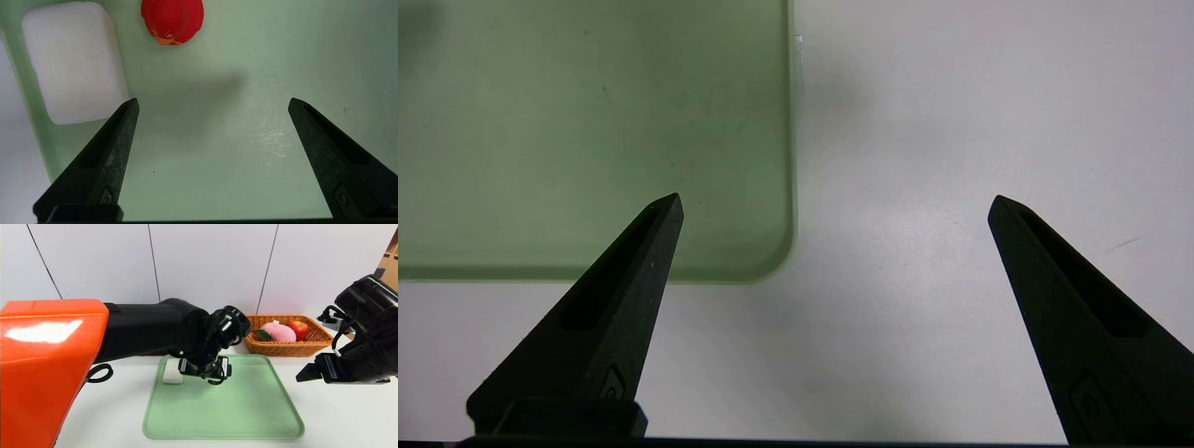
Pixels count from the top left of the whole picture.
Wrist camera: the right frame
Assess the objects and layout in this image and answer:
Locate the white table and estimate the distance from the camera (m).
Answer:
(958, 124), 0.236 m

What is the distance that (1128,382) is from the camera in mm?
70

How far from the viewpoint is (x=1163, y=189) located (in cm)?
24.0

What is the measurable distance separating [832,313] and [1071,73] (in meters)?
0.199

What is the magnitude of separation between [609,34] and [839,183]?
157 mm

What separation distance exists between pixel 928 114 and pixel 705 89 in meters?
0.131

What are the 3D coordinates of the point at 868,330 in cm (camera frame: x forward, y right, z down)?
(26.7, 4.6, 6.6)

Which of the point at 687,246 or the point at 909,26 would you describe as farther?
the point at 687,246

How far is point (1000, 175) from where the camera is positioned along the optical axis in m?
0.242

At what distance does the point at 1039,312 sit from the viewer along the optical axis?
9.9 centimetres

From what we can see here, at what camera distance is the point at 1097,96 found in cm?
23.0

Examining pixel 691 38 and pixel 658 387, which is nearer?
pixel 691 38

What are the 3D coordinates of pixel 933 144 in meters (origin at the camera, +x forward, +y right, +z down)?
(0.239, 0.079, -0.050)

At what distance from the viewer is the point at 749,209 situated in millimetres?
250

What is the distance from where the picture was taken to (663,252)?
0.111 m

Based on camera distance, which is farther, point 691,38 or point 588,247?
point 588,247

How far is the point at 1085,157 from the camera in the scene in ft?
0.780

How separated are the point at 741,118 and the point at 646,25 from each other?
0.242ft
